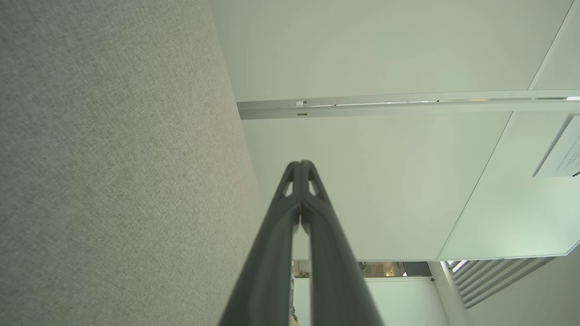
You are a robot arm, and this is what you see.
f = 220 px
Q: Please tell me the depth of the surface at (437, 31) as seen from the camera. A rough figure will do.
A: about 547 mm
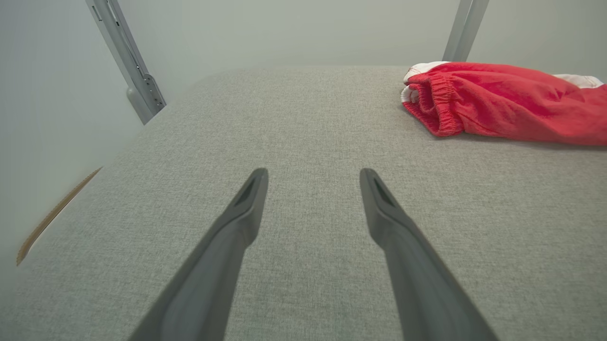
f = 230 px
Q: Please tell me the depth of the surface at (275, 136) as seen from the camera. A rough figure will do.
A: about 264 mm
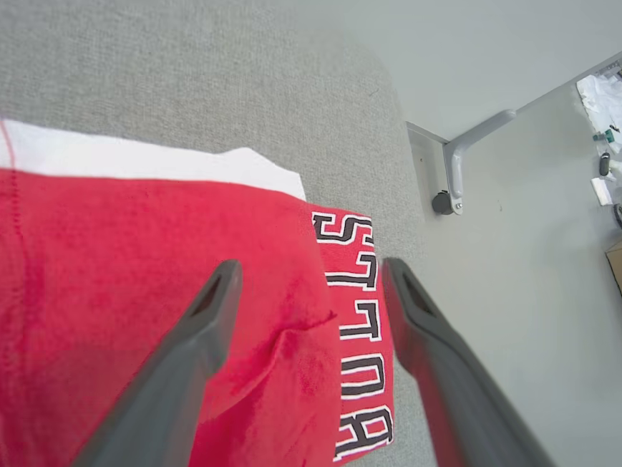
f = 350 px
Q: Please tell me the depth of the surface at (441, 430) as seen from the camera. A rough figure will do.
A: about 66 mm
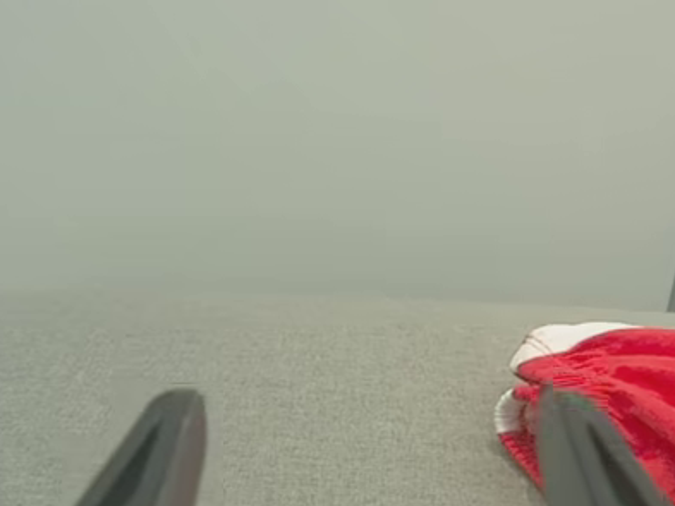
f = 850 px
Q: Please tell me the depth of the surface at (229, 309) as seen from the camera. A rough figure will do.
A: about 510 mm
